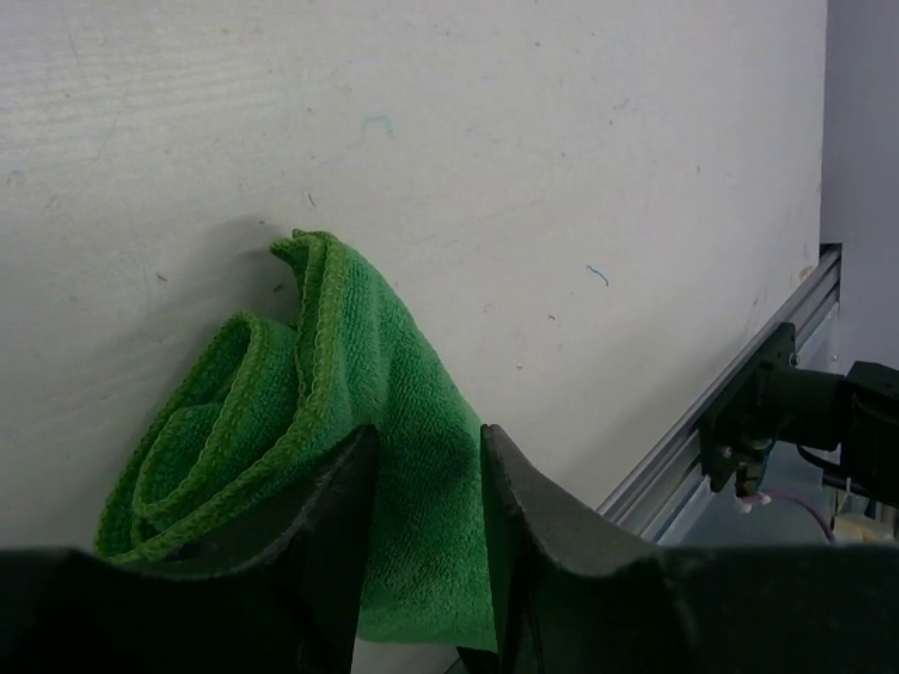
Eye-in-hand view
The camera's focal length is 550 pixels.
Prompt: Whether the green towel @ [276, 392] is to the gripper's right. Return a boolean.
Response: False

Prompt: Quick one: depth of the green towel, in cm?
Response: I'd say 13.0 cm.

